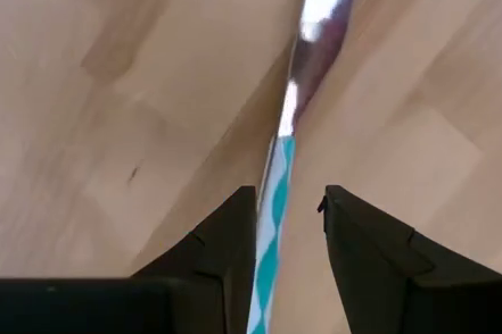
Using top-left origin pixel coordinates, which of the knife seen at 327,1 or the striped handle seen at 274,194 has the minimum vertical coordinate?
the knife
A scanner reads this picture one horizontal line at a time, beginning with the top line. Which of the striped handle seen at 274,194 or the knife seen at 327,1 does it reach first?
the knife
